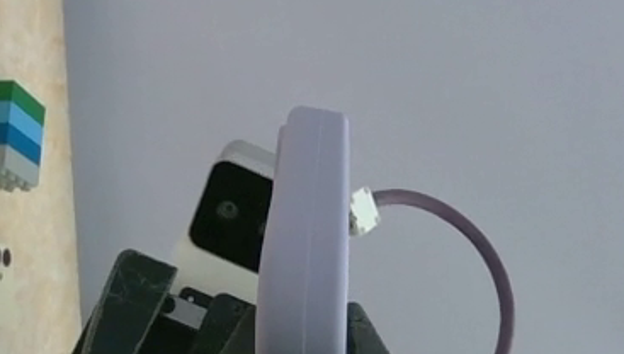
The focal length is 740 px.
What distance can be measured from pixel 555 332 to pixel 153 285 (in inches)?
27.61

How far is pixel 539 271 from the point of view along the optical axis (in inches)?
33.43

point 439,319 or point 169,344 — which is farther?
point 439,319

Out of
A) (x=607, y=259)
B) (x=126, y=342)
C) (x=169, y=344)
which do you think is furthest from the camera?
(x=607, y=259)

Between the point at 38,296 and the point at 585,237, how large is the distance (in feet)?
1.972

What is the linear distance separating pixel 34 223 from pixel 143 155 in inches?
7.40

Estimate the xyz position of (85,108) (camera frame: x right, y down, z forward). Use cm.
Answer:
(-27.0, -8.1, 87.9)

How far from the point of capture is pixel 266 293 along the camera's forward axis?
0.102 m

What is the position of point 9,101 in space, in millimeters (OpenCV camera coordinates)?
(-254, -63, 619)

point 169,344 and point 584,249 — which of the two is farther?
point 584,249

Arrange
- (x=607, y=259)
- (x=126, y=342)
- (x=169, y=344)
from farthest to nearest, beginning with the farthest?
(x=607, y=259), (x=169, y=344), (x=126, y=342)

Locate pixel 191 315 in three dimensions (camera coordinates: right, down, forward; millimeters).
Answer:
(-45, 51, 269)

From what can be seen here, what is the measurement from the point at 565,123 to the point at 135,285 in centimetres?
68.9

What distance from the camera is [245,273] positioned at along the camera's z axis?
0.958 ft

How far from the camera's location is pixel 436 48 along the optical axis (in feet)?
2.780

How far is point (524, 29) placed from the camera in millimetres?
838

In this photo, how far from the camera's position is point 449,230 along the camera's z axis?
85.2 centimetres

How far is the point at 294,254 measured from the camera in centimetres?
10.4

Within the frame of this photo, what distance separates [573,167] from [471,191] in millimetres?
118

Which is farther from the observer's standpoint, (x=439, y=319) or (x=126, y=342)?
(x=439, y=319)

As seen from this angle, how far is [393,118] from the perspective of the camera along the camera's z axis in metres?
0.854

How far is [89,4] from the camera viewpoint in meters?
0.873

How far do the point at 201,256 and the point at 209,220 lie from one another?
1.5 centimetres
